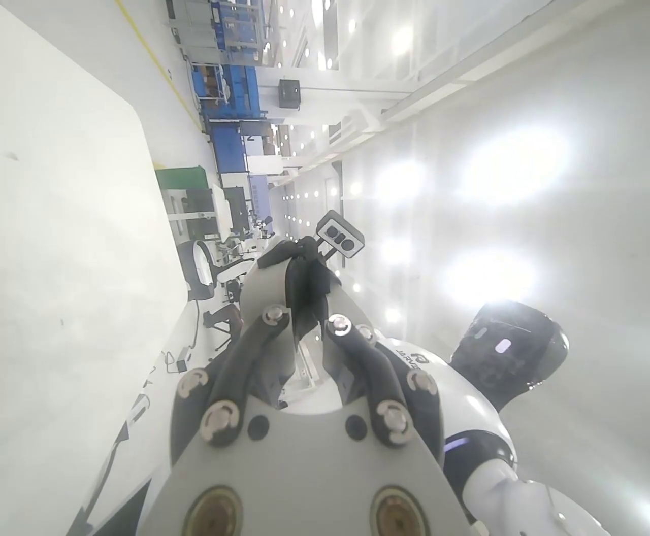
| shallower of the spot at pixel (141, 423) and the spot at pixel (112, 371) | The spot at pixel (112, 371). |
| measured distance the spot at pixel (508, 436) to the spot at pixel (289, 365) | 54.0 centimeters. |
| farther from camera (the spot at pixel (289, 365) vs the spot at pixel (509, 139)) | The spot at pixel (509, 139). |
| real distance the spot at pixel (509, 139) to the spot at pixel (428, 367) | 496.0 centimeters. |
| measured depth of the spot at pixel (428, 367) | 44.5 centimeters. |
| extra depth of the spot at pixel (523, 368) over the spot at pixel (508, 436) | 8.0 centimeters. |
